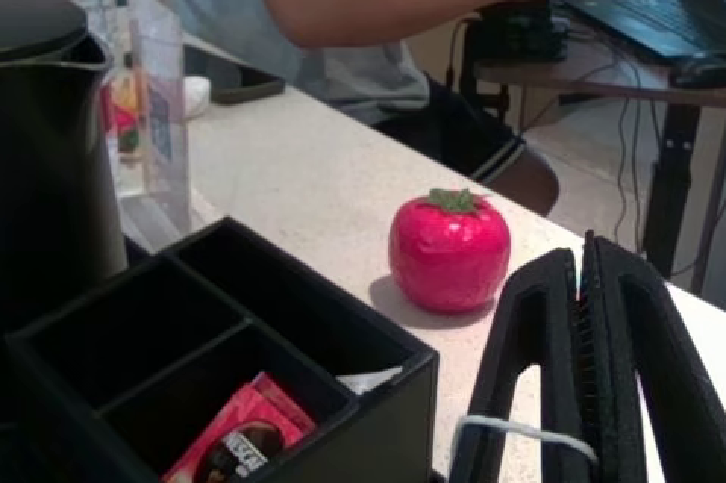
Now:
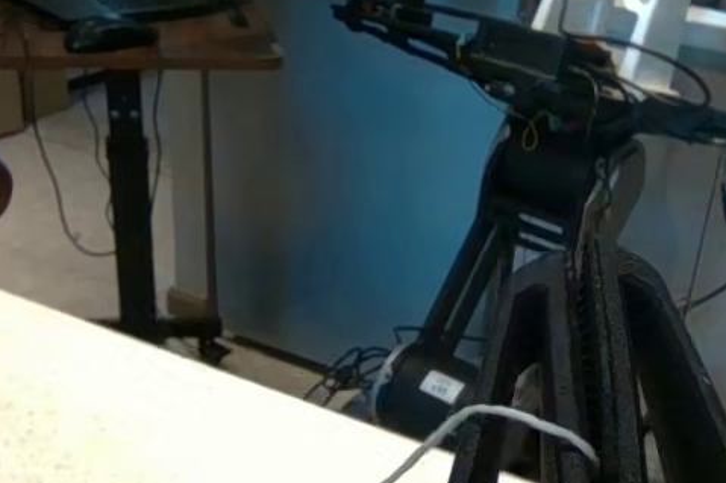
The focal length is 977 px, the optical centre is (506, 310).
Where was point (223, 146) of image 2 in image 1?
out of view
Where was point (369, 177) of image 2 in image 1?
out of view
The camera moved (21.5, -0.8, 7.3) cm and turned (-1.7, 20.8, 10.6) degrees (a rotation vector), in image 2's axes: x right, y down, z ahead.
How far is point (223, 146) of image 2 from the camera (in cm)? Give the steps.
In image 1: out of view, so can't triangulate
Depth: about 175.7 cm
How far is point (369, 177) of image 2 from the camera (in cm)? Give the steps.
In image 1: out of view, so can't triangulate
Depth: about 166.0 cm
